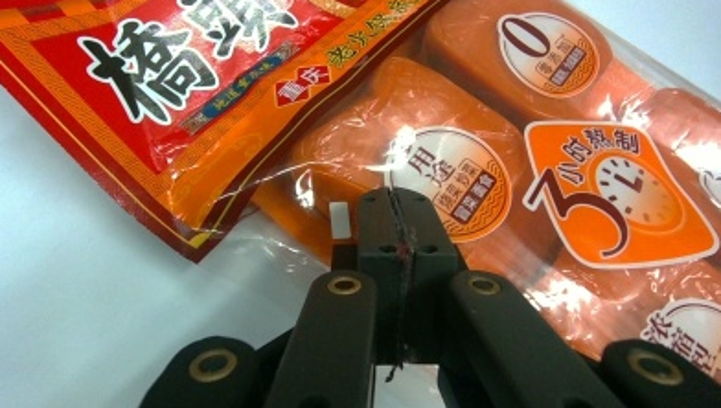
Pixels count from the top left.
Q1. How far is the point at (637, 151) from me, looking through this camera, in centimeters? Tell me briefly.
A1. The camera sees the point at (637, 151) at a depth of 10.9 centimeters.

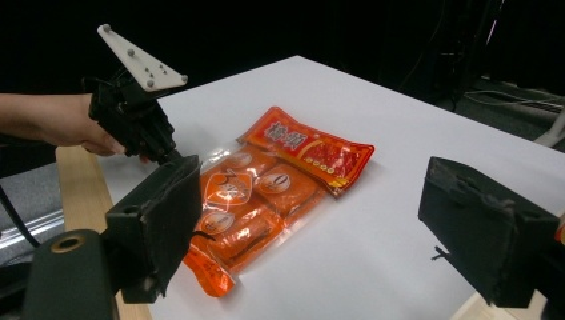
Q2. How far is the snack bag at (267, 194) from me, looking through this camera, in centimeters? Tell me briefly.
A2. The camera sees the snack bag at (267, 194) at a depth of 31.8 centimeters.

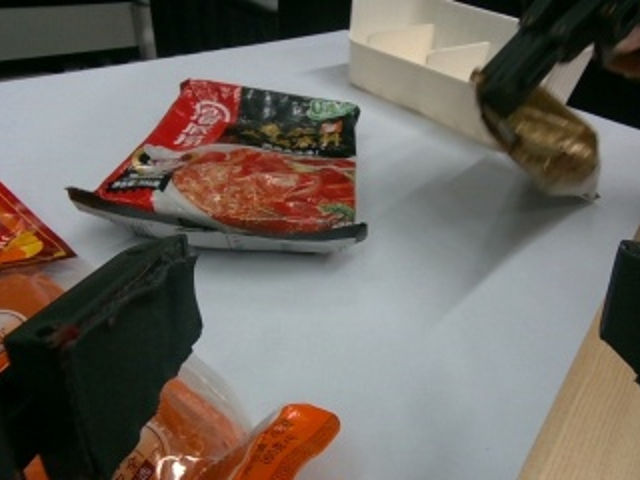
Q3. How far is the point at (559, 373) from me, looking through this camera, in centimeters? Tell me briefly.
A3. The camera sees the point at (559, 373) at a depth of 20.5 centimeters.

